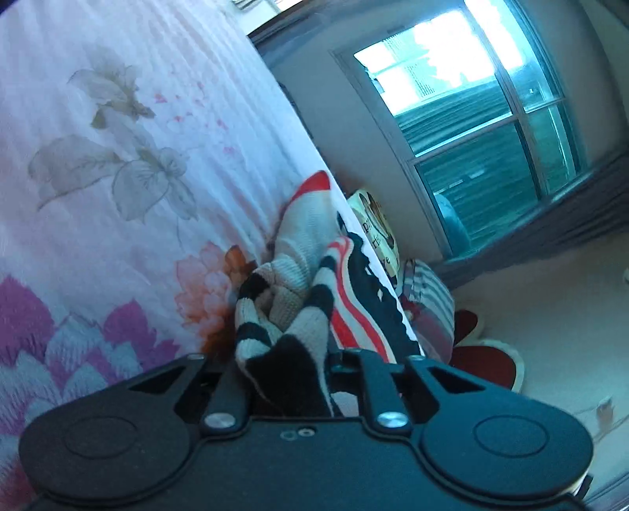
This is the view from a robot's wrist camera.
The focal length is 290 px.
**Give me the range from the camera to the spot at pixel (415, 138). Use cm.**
about 170.4 centimeters

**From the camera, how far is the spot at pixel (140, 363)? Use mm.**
about 81 millimeters

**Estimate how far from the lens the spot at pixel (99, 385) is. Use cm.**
about 6.5 centimeters

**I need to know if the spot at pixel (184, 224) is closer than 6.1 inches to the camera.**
yes

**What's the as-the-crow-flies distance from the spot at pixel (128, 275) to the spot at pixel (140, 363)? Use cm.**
about 3.0 centimeters

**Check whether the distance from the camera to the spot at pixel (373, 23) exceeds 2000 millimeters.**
no

